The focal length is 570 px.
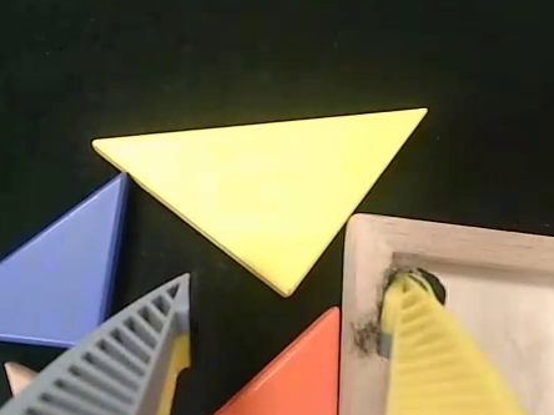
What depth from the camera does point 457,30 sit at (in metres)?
0.180

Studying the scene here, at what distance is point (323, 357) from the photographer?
5.76 inches

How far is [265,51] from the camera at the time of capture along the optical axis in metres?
0.170

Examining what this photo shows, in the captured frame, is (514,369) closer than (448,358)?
No

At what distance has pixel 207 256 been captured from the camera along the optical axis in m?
0.154

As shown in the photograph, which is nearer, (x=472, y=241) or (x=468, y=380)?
(x=468, y=380)

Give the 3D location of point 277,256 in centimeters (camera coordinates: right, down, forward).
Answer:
(0.0, 1.3, 15.1)

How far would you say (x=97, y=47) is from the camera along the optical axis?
163mm

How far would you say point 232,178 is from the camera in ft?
0.507

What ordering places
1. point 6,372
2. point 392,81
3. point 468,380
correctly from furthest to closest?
point 392,81
point 6,372
point 468,380

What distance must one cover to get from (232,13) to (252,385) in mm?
108

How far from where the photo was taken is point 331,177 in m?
0.158

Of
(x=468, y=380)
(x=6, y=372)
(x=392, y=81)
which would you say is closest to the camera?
(x=468, y=380)

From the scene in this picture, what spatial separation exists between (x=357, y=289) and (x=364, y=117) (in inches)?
1.93

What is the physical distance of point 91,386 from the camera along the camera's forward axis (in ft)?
0.297

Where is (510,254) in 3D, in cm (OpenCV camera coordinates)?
(6.3, 1.3, 16.0)

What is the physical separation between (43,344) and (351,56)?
4.65 inches

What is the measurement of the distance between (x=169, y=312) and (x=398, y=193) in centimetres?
8.0

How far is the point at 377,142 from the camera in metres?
0.162

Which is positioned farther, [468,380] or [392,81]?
[392,81]

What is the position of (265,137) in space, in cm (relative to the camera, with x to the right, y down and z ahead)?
(-0.3, -2.0, 15.9)

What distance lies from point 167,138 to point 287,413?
0.078m

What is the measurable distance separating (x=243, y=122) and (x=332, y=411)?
0.082 m
